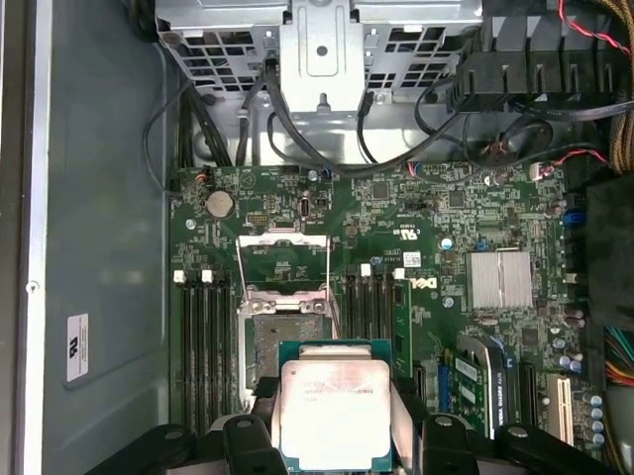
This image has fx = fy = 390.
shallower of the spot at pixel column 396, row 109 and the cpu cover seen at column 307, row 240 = cpu cover seen at column 307, row 240
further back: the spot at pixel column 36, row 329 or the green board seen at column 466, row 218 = green board seen at column 466, row 218
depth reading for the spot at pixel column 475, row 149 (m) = 0.306
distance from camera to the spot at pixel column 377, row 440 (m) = 0.153
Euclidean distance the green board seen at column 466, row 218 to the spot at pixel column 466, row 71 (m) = 0.111
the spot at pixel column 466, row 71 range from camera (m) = 0.230
